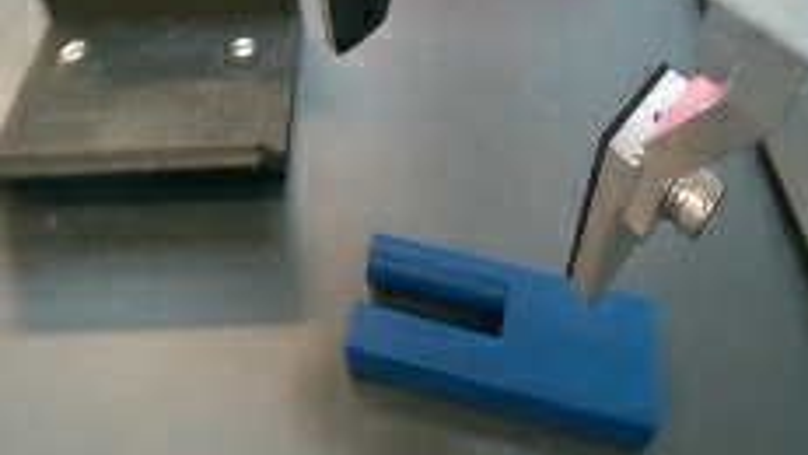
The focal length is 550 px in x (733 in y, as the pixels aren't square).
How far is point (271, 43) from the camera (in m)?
0.26
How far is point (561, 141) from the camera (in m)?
0.24
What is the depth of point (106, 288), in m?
0.20
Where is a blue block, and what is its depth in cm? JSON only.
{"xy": [561, 362], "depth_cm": 17.5}
